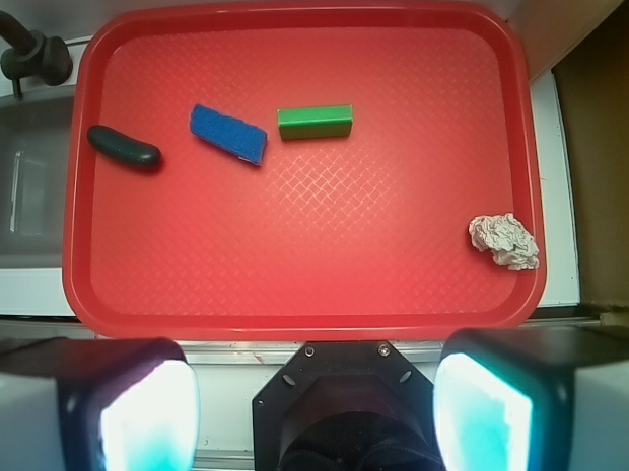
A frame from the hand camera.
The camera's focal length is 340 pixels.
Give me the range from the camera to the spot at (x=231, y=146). 28.8 centimetres
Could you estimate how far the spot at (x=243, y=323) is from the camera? 28.5 centimetres
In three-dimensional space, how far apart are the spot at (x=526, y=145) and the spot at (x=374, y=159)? 13.7 centimetres
